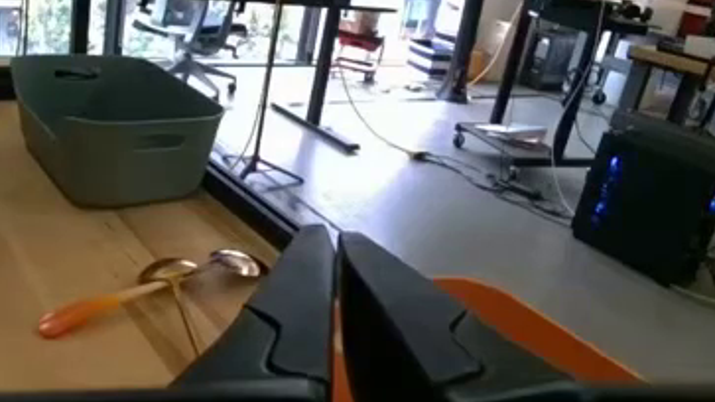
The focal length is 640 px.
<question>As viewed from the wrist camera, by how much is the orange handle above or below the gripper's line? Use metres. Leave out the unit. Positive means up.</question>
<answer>-0.171</answer>
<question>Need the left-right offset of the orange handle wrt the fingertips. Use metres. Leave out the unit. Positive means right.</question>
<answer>-0.144</answer>
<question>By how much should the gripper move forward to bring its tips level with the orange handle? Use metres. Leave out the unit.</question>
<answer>0.213</answer>
